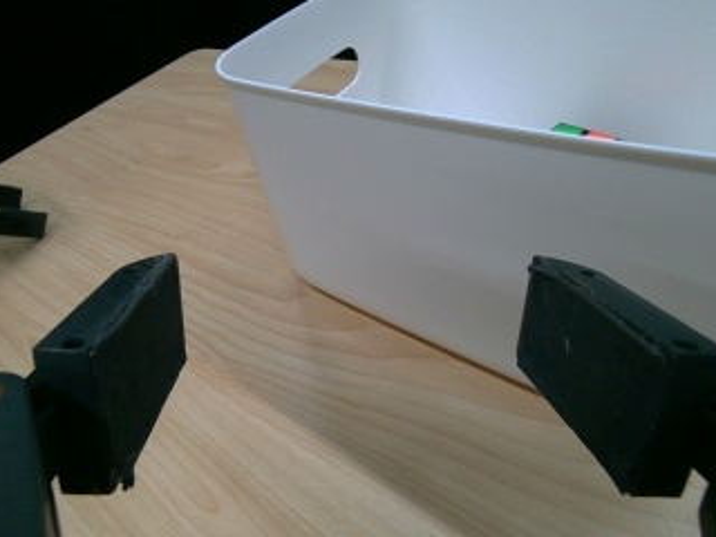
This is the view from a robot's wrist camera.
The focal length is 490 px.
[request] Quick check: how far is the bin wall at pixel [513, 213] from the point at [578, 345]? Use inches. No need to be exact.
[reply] 4 inches.
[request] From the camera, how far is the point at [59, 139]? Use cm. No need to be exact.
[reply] 56 centimetres.
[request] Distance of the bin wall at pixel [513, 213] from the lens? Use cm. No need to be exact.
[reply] 17 centimetres.
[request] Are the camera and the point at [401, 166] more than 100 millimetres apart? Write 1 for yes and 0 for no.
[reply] 1
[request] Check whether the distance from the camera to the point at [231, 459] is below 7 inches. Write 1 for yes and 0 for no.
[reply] 0
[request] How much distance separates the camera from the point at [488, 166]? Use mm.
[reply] 165 millimetres.
